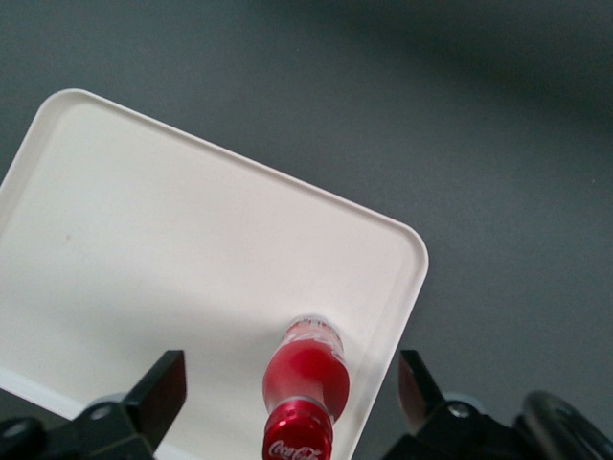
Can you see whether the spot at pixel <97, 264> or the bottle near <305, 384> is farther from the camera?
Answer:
spot at pixel <97, 264>
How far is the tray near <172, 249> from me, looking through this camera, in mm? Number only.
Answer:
325
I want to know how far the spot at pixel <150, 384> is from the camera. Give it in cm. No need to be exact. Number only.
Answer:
11
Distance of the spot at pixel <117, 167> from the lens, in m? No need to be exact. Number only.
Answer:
0.33
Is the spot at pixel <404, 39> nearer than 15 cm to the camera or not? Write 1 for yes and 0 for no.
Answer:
0
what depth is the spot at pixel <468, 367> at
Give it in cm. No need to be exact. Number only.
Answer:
32
